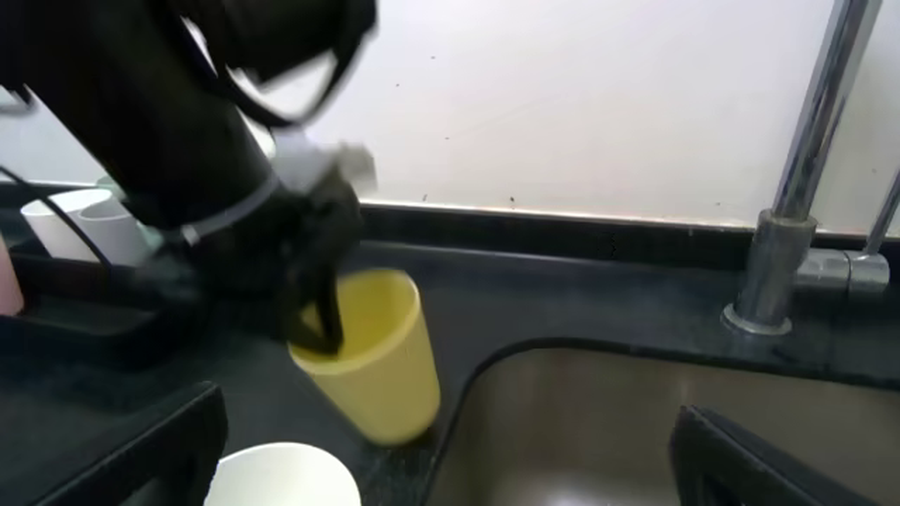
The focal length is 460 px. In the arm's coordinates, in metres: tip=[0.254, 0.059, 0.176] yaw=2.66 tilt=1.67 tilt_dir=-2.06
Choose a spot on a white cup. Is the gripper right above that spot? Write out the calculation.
White cup: pixel (281, 475)
Spot straight below the gripper: below the image
Gap right in the image ≈ -0.107 m
Gap up in the image ≈ 0.081 m
Image right, in the arm's axes = (cos(yaw), sin(yaw)) = (cos(2.66), sin(2.66)) = (-0.886, 0.463)
Image up, in the arm's axes = (-sin(yaw), cos(yaw)) = (-0.463, -0.886)
Move = gap right × image right + gap up × image up = -0.107 × (-0.886, 0.463) + 0.081 × (-0.463, -0.886) = (0.057, -0.121) m
Goal = tip + move = (0.254, 0.059) + (0.057, -0.121) = (0.311, -0.062) m
Distance to move = √(0.057² + (-0.121)²) = 0.134 m
Lined up (within 0.02 m)? 0.134 ≥ 0.02, so no
